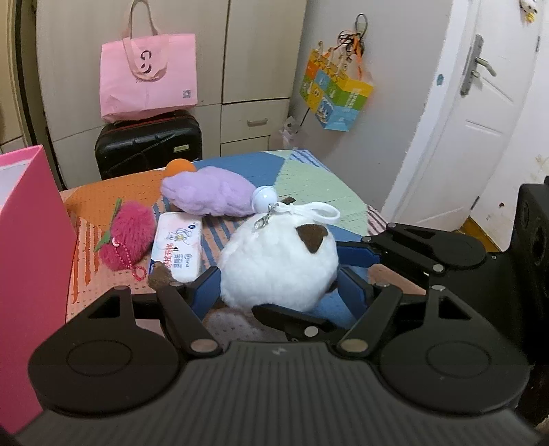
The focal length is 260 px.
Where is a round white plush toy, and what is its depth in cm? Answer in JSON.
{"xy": [281, 257], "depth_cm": 14.8}
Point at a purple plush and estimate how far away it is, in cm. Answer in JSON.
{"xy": [214, 191], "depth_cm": 22.1}
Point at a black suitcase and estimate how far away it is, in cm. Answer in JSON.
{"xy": [128, 146], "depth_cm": 64.0}
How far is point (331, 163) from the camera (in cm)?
99.5
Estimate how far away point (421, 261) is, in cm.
14.2
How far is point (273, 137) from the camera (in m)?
1.181
